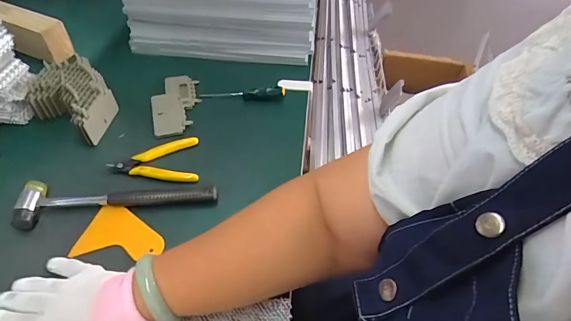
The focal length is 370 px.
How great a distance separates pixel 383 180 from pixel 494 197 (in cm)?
8.1

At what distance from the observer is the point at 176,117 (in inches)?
22.58

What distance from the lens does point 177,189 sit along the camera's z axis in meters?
0.482

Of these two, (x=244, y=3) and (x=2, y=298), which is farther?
(x=244, y=3)

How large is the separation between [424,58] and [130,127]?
0.913m

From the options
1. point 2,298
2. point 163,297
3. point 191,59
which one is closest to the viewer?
point 163,297

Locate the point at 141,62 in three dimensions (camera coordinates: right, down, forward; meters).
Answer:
(-0.272, -0.185, 0.698)

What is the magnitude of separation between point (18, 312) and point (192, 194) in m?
0.209

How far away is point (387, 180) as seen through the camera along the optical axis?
272 millimetres

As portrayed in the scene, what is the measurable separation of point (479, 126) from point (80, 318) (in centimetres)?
36.3

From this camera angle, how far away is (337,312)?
45.6cm

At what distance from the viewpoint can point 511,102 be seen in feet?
0.667

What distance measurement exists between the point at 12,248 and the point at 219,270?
11.88 inches

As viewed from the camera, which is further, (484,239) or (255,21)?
(255,21)

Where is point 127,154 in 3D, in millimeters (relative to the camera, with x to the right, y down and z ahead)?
(-225, -9, 528)

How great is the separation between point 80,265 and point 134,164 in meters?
0.159

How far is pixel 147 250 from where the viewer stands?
1.407 feet

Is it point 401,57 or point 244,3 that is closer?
point 244,3

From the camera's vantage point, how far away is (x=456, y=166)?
9.15 inches

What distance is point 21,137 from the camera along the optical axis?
1.779 ft

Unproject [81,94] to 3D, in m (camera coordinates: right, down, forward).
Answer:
(-0.297, -0.096, 0.539)

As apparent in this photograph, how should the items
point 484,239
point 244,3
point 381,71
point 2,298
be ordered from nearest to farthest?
point 484,239 < point 2,298 < point 244,3 < point 381,71

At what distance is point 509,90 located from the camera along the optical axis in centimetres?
20.6
